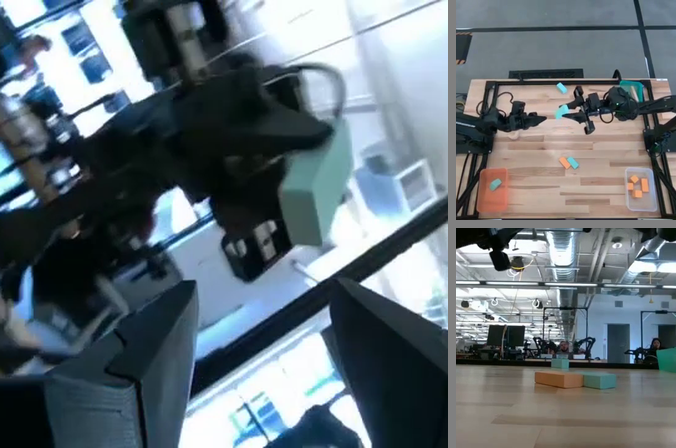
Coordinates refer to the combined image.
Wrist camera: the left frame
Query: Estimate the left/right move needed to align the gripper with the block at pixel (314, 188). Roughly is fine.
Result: 1 inch to the right
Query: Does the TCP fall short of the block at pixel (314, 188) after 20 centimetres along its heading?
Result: no
